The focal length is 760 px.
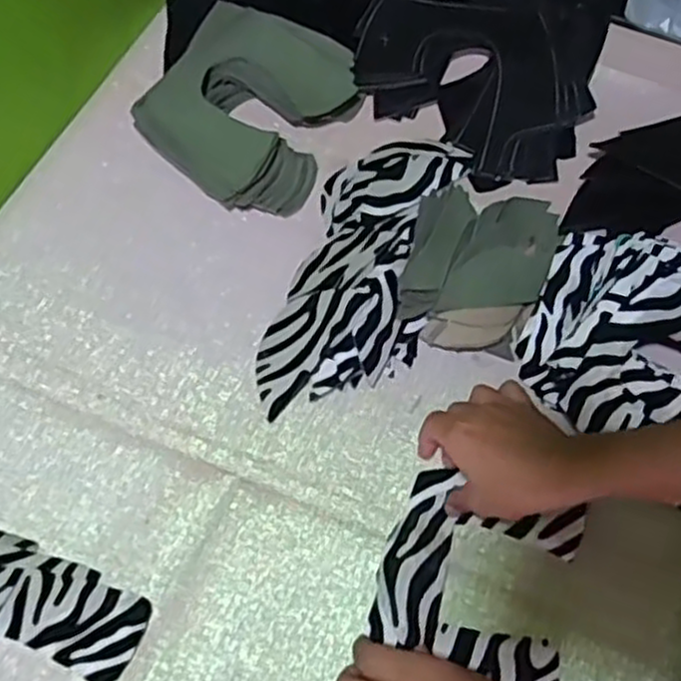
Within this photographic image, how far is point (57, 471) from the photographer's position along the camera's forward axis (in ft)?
1.916

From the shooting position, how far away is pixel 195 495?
0.568 m

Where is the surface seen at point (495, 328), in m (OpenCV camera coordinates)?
(0.118, -0.009, 0.573)

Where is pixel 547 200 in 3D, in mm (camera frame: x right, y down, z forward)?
(177, -118, 622)

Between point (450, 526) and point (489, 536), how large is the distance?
1.08 inches

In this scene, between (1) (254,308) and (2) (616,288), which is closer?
(2) (616,288)

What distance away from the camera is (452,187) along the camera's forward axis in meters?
0.625

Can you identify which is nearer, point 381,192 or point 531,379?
point 531,379

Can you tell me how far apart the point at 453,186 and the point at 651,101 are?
0.697ft

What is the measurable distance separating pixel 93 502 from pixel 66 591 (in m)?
0.055

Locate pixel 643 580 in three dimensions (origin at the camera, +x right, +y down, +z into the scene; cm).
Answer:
(20.4, 16.0, 51.3)

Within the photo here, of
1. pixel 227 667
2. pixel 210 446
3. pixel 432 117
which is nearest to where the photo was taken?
pixel 227 667

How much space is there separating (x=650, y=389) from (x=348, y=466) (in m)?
0.221

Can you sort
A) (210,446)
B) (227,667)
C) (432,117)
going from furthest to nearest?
(432,117)
(210,446)
(227,667)

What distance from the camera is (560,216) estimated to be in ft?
2.006

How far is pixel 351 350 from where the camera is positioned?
0.571m

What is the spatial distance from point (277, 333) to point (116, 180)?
0.688 feet

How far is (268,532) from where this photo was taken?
553mm

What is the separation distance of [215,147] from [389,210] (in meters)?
0.153

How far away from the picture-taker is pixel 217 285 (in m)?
0.620

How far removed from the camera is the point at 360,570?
54.0 centimetres

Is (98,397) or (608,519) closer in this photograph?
(608,519)

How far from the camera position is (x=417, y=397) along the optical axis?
57.8 cm
